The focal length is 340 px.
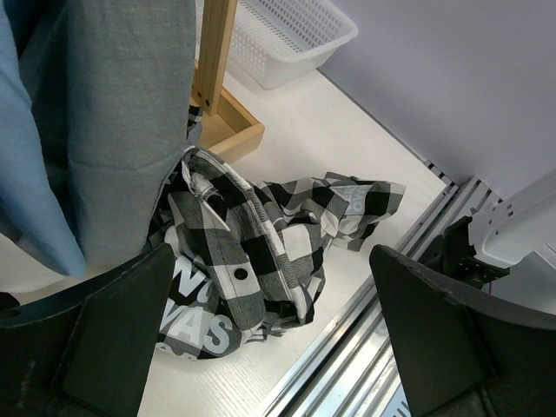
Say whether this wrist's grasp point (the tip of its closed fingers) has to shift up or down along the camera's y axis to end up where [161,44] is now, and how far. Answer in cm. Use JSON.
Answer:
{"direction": "up", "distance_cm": 10.7}

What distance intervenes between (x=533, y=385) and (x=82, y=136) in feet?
0.744

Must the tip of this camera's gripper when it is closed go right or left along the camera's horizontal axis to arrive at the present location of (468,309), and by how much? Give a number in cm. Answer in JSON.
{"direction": "right", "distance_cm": 4.6}

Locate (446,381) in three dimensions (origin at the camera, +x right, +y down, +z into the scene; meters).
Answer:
(0.043, 0.044, 0.087)

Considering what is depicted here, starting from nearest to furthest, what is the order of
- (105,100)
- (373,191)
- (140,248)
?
(105,100)
(140,248)
(373,191)

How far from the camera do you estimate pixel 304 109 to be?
0.685 metres

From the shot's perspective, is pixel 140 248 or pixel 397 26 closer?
pixel 140 248

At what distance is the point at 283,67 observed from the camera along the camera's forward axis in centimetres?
59.7

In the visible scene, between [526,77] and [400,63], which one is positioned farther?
[400,63]

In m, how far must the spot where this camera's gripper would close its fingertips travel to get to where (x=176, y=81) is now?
0.121

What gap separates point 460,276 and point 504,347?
43.0 cm

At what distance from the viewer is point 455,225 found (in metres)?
0.479

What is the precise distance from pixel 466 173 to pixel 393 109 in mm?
213

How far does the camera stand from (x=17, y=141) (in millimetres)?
164

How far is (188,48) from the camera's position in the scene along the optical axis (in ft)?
0.612

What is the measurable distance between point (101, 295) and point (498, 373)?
94mm

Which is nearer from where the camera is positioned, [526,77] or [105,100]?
[105,100]

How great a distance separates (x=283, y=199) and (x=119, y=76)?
348 mm

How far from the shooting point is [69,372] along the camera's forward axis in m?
0.073

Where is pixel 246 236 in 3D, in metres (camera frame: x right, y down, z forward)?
(-0.035, 0.026, 0.359)

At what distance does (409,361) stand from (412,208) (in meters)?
0.565

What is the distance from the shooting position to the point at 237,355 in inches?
16.68

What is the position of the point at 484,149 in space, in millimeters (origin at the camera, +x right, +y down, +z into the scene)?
(420, -127, 687)

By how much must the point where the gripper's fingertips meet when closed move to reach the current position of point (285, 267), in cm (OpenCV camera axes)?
(0.8, 3.8, 20.3)

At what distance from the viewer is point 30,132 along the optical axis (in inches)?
6.47

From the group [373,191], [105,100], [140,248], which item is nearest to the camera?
[105,100]

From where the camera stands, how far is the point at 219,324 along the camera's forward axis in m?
0.342
